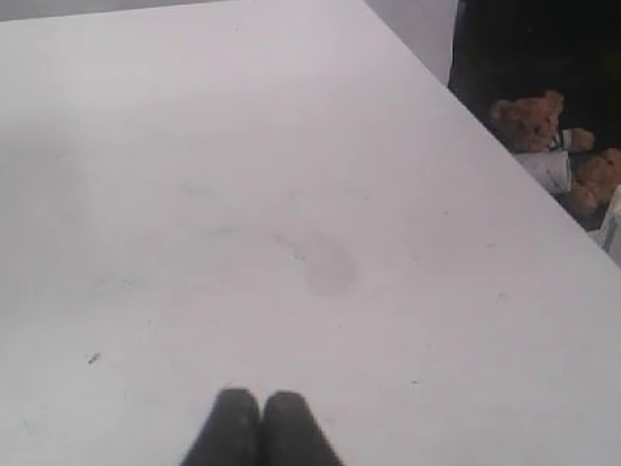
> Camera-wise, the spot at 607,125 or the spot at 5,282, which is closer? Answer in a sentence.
That would be the spot at 5,282.
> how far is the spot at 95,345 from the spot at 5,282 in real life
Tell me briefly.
Around 0.2 ft.
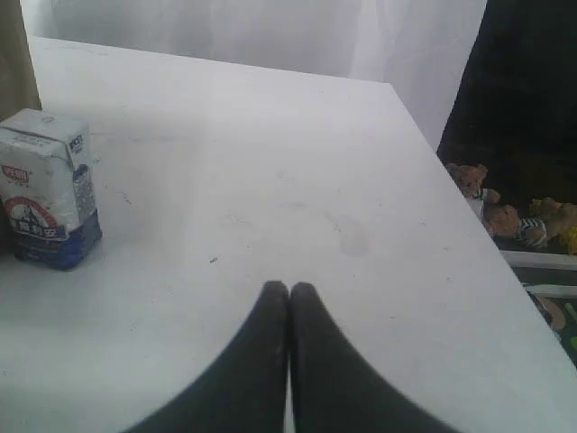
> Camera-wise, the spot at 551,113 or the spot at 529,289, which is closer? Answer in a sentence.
That would be the spot at 529,289.
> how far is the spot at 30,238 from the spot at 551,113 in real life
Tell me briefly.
Around 7.7 ft.
